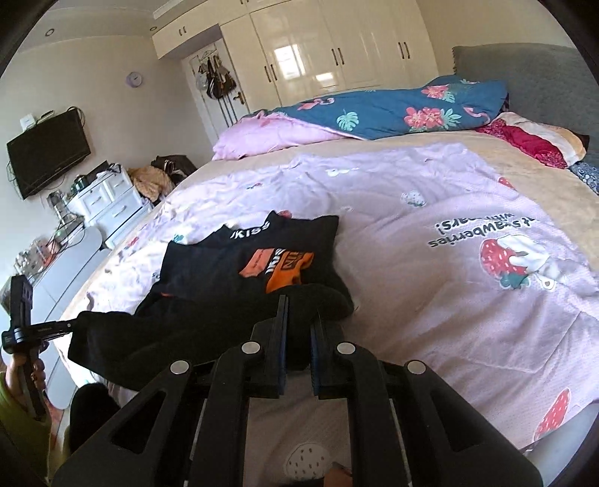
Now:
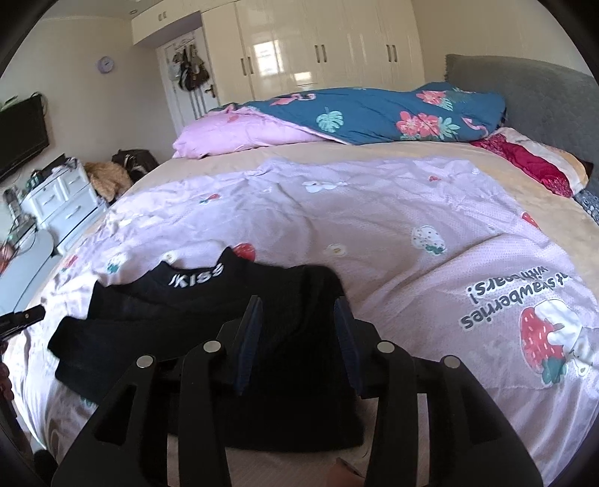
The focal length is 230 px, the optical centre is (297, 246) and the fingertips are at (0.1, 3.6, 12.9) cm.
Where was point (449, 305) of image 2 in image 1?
[421, 234]
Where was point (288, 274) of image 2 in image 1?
[312, 222]
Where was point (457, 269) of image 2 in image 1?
[431, 214]
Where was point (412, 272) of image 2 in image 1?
[397, 216]
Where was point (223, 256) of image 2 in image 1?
[269, 216]
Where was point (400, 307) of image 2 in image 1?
[385, 235]
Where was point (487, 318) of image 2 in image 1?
[451, 243]
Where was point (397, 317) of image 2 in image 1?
[382, 240]
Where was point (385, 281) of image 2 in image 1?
[376, 221]
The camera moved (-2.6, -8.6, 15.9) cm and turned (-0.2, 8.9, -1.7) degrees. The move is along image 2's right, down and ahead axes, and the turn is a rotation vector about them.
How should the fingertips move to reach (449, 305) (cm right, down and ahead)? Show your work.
Same point in image 1: (421, 234)
Lens distortion: too large to triangulate
Estimated depth ≈ 22.4 cm
Right of the camera ≈ 18.0 cm
Down from the camera ≈ 7.1 cm
Offset = (right, down, depth) − fingertips = (18.0, 7.1, 22.4) − (0.1, 3.6, 12.9) = (17.9, 3.5, 9.5) cm
Between the fingers? no
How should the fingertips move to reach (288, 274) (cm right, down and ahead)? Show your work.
Same point in image 1: (312, 222)
Lens distortion: small
Corrected for the turn = (312, 222) rotated by (0.2, -8.9, 1.7) degrees = (277, 221)
Disparity in y = 221 − 274 = -53 px
Pixels from centre = 221 − 246 = -25 px
Depth = (focal length × move down − pixels from centre × move ahead) / disparity = (230 × (-8.6) − (-25) × 15.9) / (-53) = (-1978 − (-397.5)) / (-53) = -1580.5 / (-53) = 29.8 cm
Right of the camera = (x − centre x) × depth / focal length = (288 − 297) × 29.8 / 230 = -1.2 cm
Down from the camera = (y − centre y) × depth / focal length = (274 − 246) × 29.8 / 230 = 3.6 cm
Offset = (right, down, depth) − fingertips = (-1.2, 3.6, 29.8) − (0.1, 3.6, 12.9) = (-1.3, 0.0, 16.9) cm
Between the fingers? no
